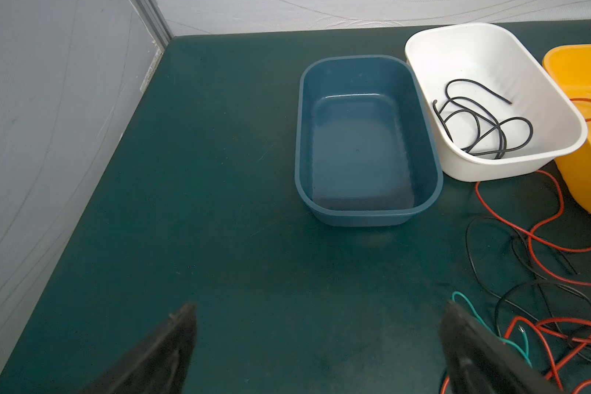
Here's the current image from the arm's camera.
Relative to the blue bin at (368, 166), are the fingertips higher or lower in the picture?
lower
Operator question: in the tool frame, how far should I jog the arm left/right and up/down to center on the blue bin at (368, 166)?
right: 8.0 cm / down: 5.6 cm
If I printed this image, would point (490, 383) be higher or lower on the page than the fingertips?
lower
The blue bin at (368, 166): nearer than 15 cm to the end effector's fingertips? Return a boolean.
false
